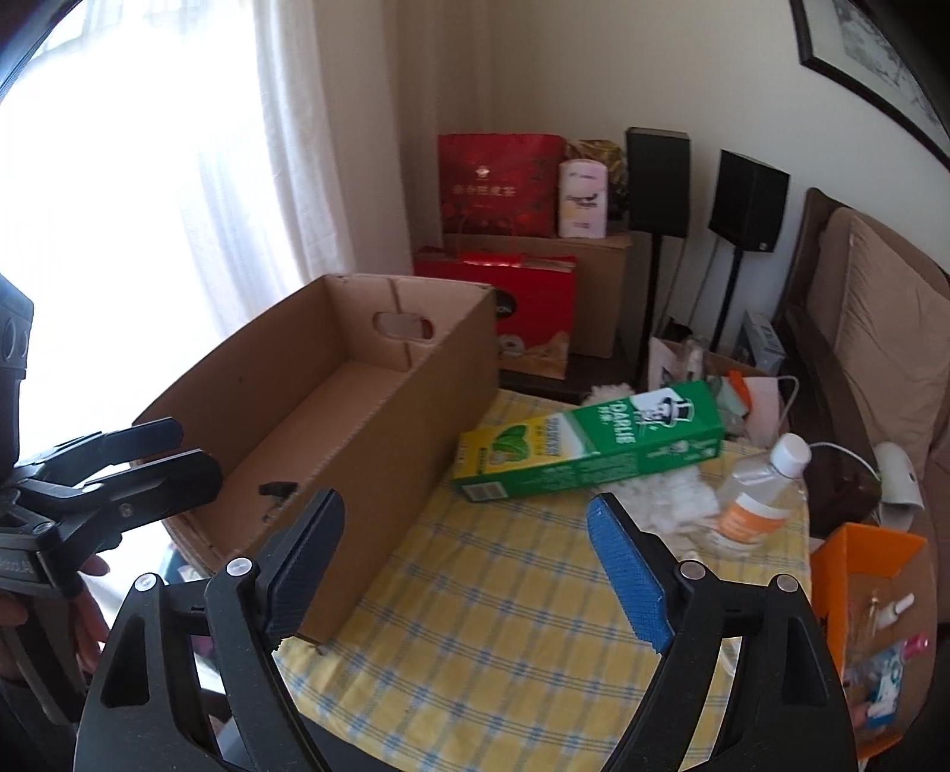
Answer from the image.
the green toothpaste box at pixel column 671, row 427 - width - 7 cm
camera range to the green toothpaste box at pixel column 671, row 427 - 25 cm
